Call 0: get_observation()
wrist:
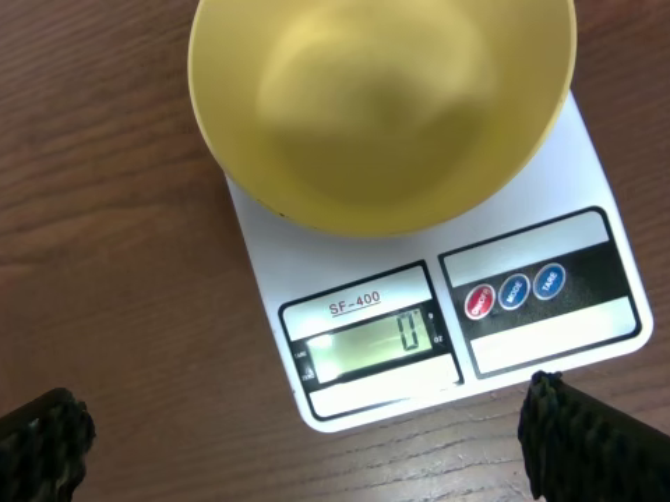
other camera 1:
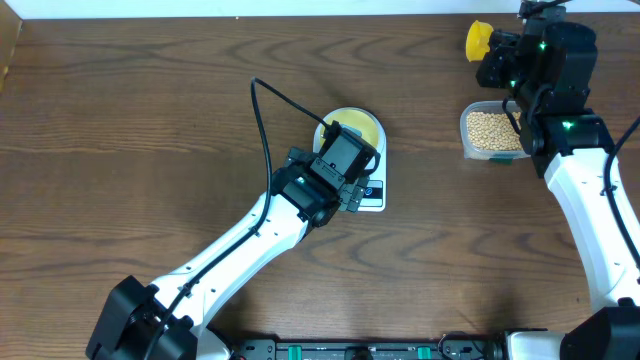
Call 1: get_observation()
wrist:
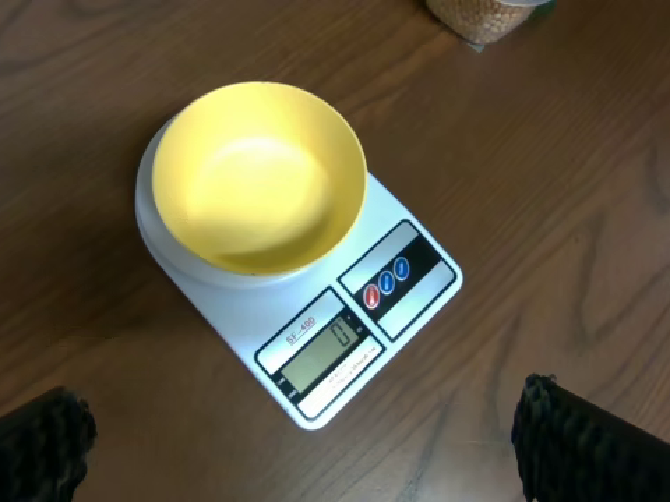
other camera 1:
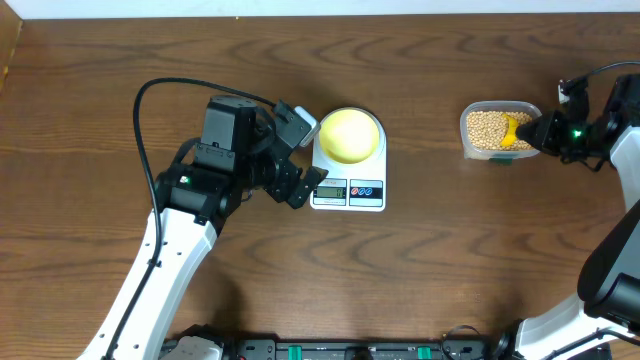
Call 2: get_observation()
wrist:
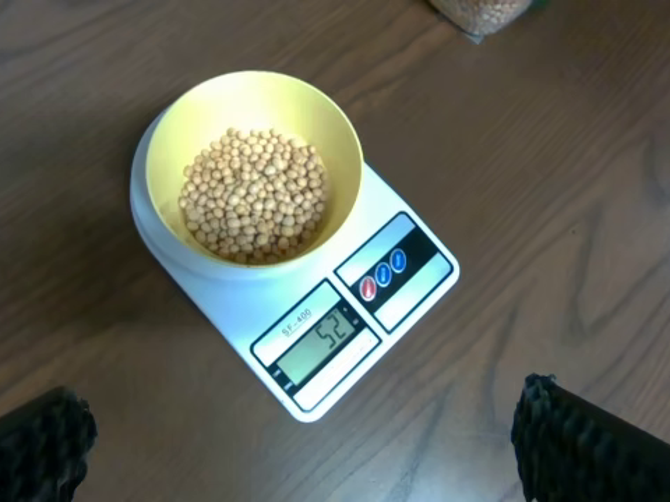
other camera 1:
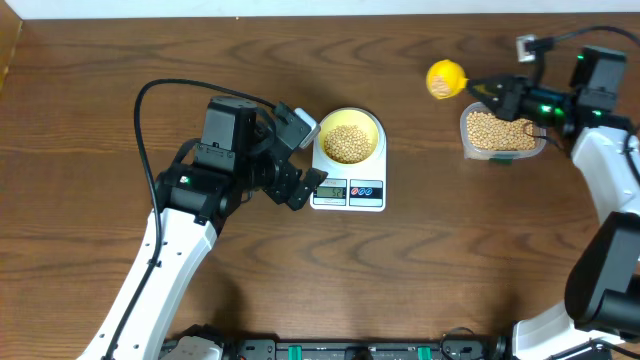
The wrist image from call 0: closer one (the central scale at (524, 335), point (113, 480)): The central scale at (524, 335)
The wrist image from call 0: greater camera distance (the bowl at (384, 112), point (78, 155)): Point (78, 155)
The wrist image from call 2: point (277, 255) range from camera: 271 mm
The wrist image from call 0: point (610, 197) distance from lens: 190 mm
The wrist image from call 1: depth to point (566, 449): 85 mm
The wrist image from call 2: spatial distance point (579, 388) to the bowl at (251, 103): 293 mm
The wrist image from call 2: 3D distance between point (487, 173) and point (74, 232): 311 mm
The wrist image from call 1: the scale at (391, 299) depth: 307 mm
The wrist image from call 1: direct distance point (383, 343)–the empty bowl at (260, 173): 137 mm
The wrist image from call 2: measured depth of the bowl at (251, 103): 279 mm
